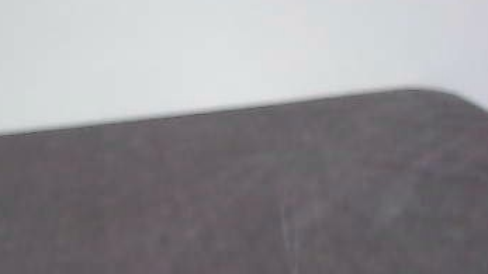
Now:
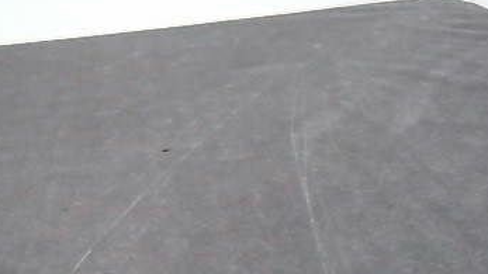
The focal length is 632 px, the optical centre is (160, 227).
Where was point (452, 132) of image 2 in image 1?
[434, 224]
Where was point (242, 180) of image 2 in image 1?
[236, 271]
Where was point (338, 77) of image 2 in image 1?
[326, 168]
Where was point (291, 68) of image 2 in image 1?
[282, 157]
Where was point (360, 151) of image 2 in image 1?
[348, 242]
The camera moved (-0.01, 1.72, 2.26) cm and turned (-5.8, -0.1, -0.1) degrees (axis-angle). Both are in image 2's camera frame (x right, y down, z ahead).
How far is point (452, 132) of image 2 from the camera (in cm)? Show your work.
Match in image 1: (434, 224)
Lens distortion: small
Without the rotation = (434, 224) rotated by (5.8, 0.1, 0.1) degrees = (437, 160)
Disparity in y = 160 − 132 = 28 px
Pixels from centre = 160 − 227 = -67 px
Depth = (focal length × move down − pixels from centre × move ahead) ÷ disparity = (632 × 1.72 − (-67) × 2.26) ÷ 28 = (1087.04 − (-151.42)) ÷ 28 = 1238.46 ÷ 28 = 44.2 cm
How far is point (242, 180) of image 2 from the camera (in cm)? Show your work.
Match in image 1: (236, 271)
Lens distortion: small
Without the rotation = (236, 271) rotated by (5.8, 0.1, 0.1) degrees = (237, 207)
Disparity in y = 207 − 180 = 27 px
Pixels from centre = 207 − 227 = -20 px
Depth = (focal length × move down − pixels from centre × move ahead) ÷ disparity = (632 × 1.72 − (-20) × 2.26) ÷ 27 = (1087.04 − (-45.2)) ÷ 27 = 1132.24 ÷ 27 = 41.9 cm
